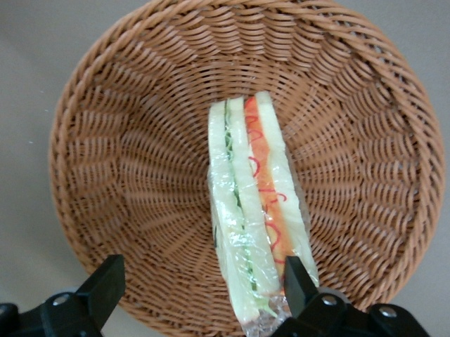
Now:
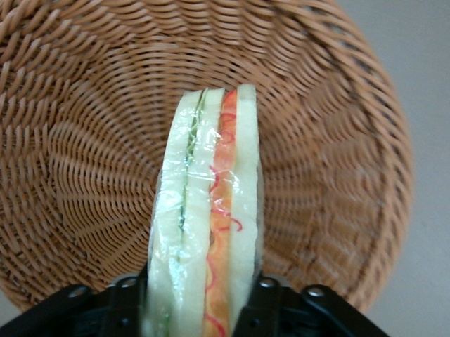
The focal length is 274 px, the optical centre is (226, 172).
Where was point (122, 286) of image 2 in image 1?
on the gripper
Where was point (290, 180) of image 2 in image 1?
[332, 174]
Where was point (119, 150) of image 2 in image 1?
[183, 154]
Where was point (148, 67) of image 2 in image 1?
[209, 83]
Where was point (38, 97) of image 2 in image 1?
[116, 112]
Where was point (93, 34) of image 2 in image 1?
[165, 57]
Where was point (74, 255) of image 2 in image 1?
[140, 246]
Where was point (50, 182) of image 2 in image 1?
[120, 183]
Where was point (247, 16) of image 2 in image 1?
[298, 38]
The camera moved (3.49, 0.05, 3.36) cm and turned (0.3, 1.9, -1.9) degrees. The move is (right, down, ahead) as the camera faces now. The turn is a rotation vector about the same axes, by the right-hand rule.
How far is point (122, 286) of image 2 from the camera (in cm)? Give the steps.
Match in image 1: it moves with the camera, so can't triangulate
Depth ≈ 11.3 cm
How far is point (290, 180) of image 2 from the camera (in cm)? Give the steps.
Match in image 1: (332, 174)
Lens distortion: small
Without the rotation = (332, 174) rotated by (-0.3, -1.9, 1.9) degrees = (322, 179)
Disparity in x = 322 - 290 = 32 px
Pixels from centre = 322 - 226 = 96 px
Depth = (focal length · move right - pixels from centre · move ahead) / disparity = (274 · 3.49 - 96 · 3.36) / 32 = (956.26 - 322.56) / 32 = 633.7 / 32 = 19.8 cm
